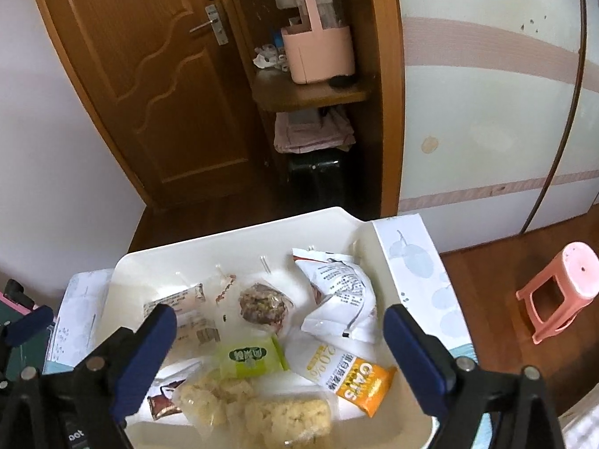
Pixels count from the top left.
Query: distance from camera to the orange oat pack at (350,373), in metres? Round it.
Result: Roughly 0.22 m.
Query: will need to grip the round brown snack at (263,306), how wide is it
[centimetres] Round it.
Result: My estimate is 6 cm.
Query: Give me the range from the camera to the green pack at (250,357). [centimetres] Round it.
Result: Approximately 25 cm.
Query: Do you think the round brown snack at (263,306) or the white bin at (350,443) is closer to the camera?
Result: The white bin is in front.
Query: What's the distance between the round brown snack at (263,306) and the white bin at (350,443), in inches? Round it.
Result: Close to 7 in.
